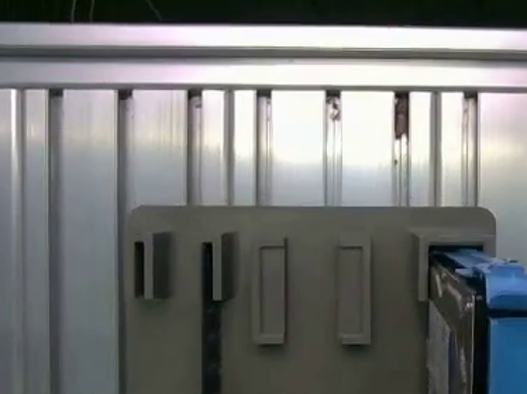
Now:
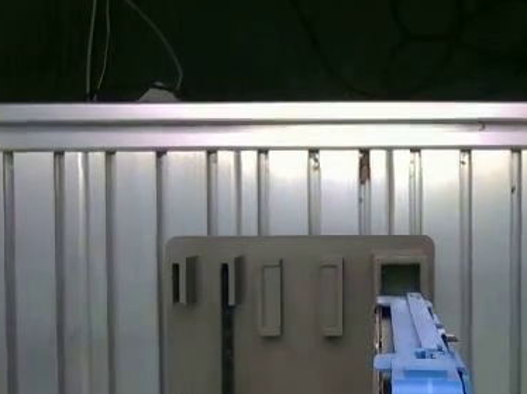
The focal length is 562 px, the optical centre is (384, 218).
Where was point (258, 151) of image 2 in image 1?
[257, 92]
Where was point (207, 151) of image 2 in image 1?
[188, 91]
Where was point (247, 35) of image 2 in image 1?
[245, 5]
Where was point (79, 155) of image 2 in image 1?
[13, 94]
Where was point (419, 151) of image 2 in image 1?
[475, 95]
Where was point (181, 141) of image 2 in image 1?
[152, 76]
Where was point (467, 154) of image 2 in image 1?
out of view
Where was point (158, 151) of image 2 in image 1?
[121, 90]
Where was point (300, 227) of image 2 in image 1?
[314, 197]
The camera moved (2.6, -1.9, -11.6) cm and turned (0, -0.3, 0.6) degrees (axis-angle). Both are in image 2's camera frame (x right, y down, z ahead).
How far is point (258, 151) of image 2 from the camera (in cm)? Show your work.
Match in image 1: (257, 92)
Lens distortion: small
Without the rotation = (257, 92) rotated by (0, 0.3, -0.6) degrees = (259, 93)
Shift in y = 93 − 151 = -58 px
Pixels from centre = 93 − 218 = -125 px
Depth = (focal length × move down − pixels from centre × move ahead) ÷ shift = (562 × (-1.9) − (-125) × (-11.6)) ÷ (-58) = (-1067.8 − 1450) ÷ (-58) = -2517.8 ÷ (-58) = 43.4 cm
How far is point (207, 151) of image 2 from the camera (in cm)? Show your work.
Match in image 1: (188, 91)
Lens distortion: small
Without the rotation = (188, 91) rotated by (0, 0.3, -0.6) degrees = (190, 93)
Shift in y = 93 − 151 = -58 px
Pixels from centre = 93 − 218 = -125 px
Depth = (focal length × move down − pixels from centre × move ahead) ÷ shift = (562 × (-1.9) − (-125) × (-11.6)) ÷ (-58) = (-1067.8 − 1450) ÷ (-58) = -2517.8 ÷ (-58) = 43.4 cm
